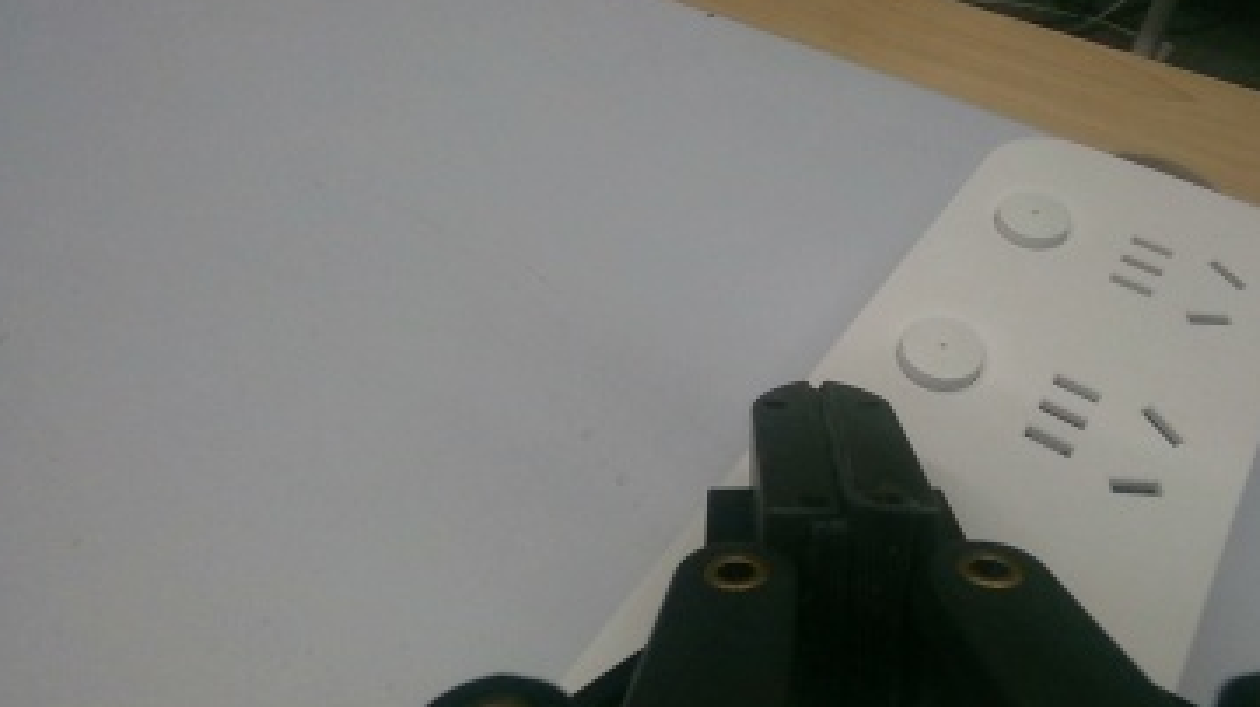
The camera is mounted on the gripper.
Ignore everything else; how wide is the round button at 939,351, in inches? About 0.6 in.
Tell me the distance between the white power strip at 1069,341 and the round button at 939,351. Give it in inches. Estimated: 1.0 in.
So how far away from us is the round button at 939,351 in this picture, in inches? Maybe 5.1 in.
